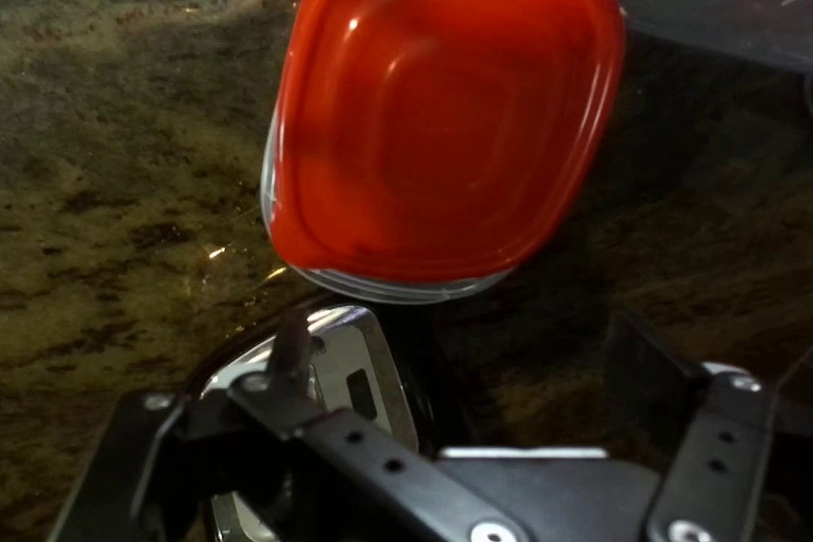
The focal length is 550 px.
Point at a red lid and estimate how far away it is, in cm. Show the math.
Position in the image: (446, 98)
Endpoints: (277, 140), (597, 140)
Size in the image = 597 - 277 = 320 px
Real size ≈ 15.3 cm
Depth = focal length × real size / size in the image = 550 × 15.3 / 320 = 26.3 cm
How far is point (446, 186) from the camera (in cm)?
26.7
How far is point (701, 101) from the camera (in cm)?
39.4
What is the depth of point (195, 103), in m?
0.309
